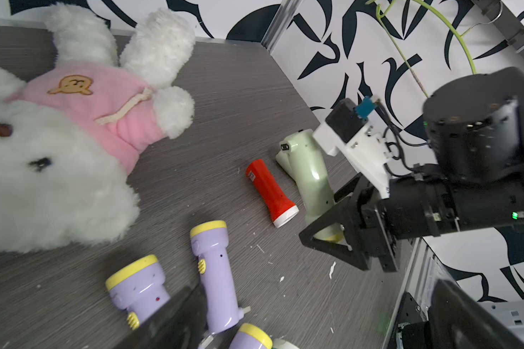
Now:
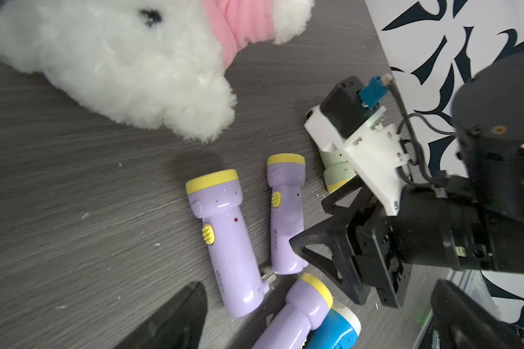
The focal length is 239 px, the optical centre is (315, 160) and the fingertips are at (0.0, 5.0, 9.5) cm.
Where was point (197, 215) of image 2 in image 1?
[120, 307]
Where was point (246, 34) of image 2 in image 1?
[141, 140]
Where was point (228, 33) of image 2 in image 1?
[123, 145]
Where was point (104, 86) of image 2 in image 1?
[5, 229]
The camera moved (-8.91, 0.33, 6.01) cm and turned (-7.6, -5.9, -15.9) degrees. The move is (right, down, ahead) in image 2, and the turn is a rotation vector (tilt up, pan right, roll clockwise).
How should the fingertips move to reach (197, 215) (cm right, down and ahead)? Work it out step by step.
Same point in image 1: (120, 307)
Lens distortion: small
Without the rotation = (120, 307) rotated by (7.6, 5.9, 15.9) degrees = (143, 211)
Disparity in x = 143 - 197 = -54 px
Pixels from centre = 143 - 315 = -172 px
Depth = (focal length * move right - pixels from centre * move ahead) / disparity = (239 * (-8.91) - (-172) * 6.01) / (-54) = (-2129.49 - (-1033.72)) / (-54) = -1095.77 / (-54) = 20.3 cm
Right of the camera: about -10.1 cm
Down from the camera: about 4.4 cm
From the fingertips = (right, down, depth) - fingertips = (-10.1, 4.4, 20.3) - (0.0, 5.0, 9.5) = (-10.1, -0.6, 10.8) cm
Would the fingertips close on that exact spot? no
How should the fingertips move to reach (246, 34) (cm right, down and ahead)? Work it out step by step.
Same point in image 1: (141, 140)
Lens distortion: small
Without the rotation = (141, 140) rotated by (7.6, 5.9, 15.9) degrees = (187, 68)
Disparity in x = 187 - 246 = -59 px
Pixels from centre = 187 - 315 = -128 px
Depth = (focal length * move right - pixels from centre * move ahead) / disparity = (239 * (-8.91) - (-128) * 6.01) / (-59) = (-2129.49 - (-769.28)) / (-59) = -1360.21 / (-59) = 23.1 cm
Right of the camera: about -6.7 cm
Down from the camera: about -11.5 cm
From the fingertips = (right, down, depth) - fingertips = (-6.7, -11.5, 23.1) - (0.0, 5.0, 9.5) = (-6.7, -16.5, 13.6) cm
Would the fingertips close on that exact spot? no
